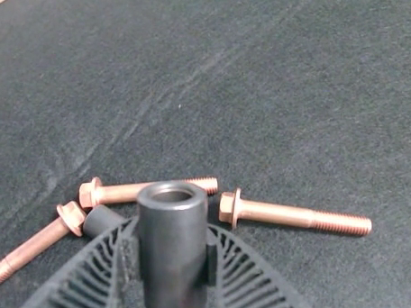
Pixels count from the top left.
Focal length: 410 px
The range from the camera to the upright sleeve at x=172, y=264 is 113 mm.
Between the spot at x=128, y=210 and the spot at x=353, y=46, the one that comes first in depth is the spot at x=128, y=210.
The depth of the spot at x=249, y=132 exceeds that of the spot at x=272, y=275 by 153 mm.
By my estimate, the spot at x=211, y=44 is 293 mm from the camera.
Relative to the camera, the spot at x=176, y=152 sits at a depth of 253 mm.
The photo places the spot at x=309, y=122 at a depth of 253 mm.
